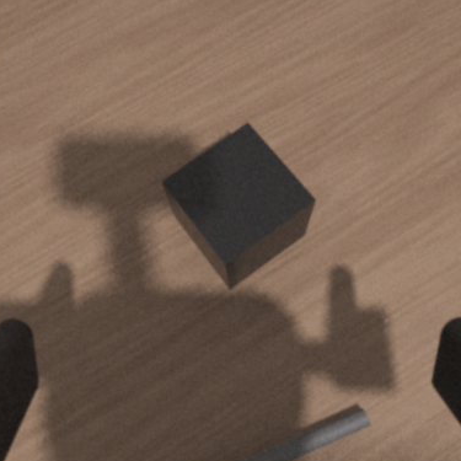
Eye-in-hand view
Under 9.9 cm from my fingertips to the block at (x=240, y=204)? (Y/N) Y
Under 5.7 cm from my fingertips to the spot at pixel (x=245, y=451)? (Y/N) N
